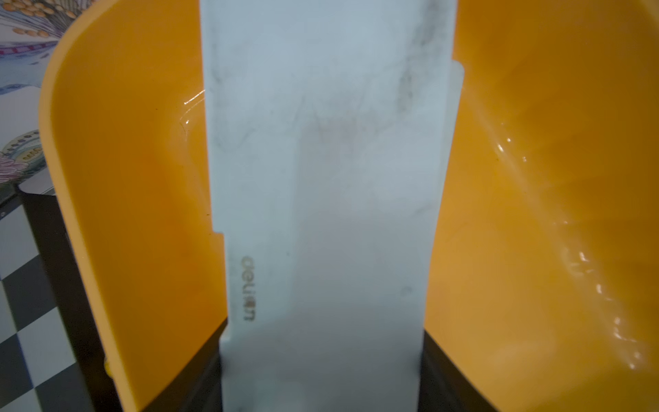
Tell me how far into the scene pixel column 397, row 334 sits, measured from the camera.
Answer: 6.7 cm
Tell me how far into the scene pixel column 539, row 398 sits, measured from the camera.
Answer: 13.6 cm
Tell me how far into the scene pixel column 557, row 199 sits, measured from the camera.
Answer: 13.3 cm
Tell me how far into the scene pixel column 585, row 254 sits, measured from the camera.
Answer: 13.1 cm
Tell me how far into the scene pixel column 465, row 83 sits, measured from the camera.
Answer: 14.8 cm
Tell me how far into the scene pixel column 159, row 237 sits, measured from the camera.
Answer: 13.9 cm
